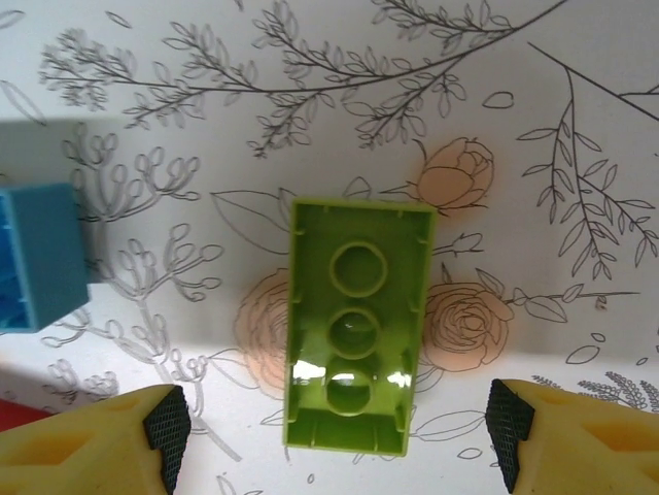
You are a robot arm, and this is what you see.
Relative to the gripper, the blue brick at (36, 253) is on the left.
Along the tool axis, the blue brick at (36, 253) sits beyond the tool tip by 0.01 metres.
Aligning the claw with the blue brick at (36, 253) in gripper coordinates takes 0.07 metres to the left and 0.03 metres up.
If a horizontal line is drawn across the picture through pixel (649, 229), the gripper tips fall below it.
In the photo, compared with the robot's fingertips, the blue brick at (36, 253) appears higher.
